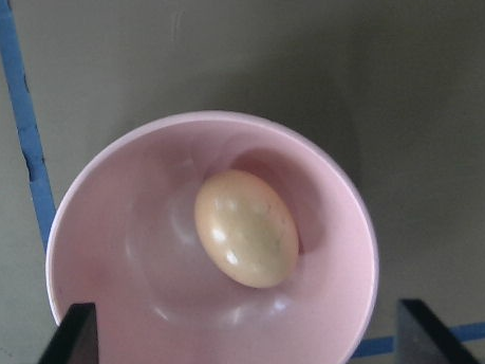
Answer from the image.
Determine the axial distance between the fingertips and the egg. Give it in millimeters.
About 53 millimetres.

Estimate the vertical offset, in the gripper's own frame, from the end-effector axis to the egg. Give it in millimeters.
12 millimetres up in the tool frame.

